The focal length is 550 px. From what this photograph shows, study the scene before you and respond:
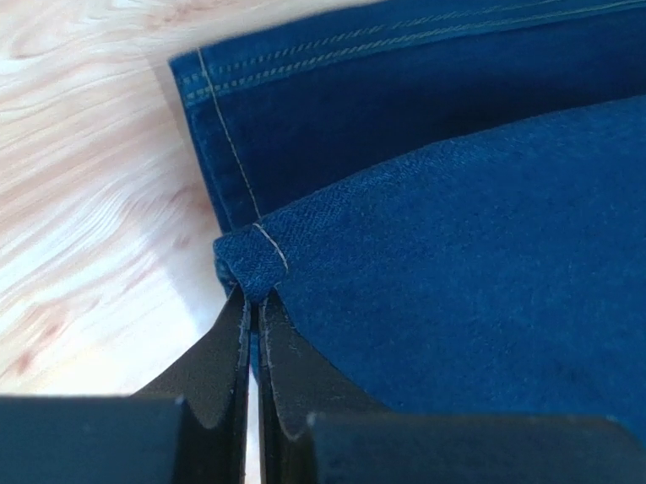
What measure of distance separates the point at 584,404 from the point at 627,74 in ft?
0.456

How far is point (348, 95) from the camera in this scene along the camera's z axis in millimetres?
229

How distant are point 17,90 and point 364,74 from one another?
0.478ft

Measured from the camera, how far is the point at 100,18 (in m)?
0.213

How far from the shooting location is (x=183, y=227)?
0.776ft

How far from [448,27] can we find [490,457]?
0.731 feet

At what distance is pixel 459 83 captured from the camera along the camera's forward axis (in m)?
0.234

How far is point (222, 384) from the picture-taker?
0.082 meters

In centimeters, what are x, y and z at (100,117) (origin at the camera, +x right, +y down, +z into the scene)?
(-9.5, -5.3, 22.2)

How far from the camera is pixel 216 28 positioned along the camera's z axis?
0.219 metres

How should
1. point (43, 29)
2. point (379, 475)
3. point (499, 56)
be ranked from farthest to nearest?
point (499, 56) > point (43, 29) > point (379, 475)

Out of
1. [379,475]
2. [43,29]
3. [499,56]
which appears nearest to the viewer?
[379,475]

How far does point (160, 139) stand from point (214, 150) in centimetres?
2.4

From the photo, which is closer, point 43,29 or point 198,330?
point 43,29

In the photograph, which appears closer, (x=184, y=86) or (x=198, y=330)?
(x=184, y=86)

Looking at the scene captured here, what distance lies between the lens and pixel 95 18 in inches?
8.36

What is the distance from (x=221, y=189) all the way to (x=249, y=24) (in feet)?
0.225

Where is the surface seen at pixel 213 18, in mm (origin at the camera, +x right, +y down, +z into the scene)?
(-45, -91, 218)

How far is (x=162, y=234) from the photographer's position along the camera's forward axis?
236mm

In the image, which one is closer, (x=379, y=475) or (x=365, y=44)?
(x=379, y=475)

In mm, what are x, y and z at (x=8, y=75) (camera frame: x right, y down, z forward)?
(-132, -70, 213)

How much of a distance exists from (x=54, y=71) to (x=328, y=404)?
20.2 cm

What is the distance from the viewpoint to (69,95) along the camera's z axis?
0.218 metres
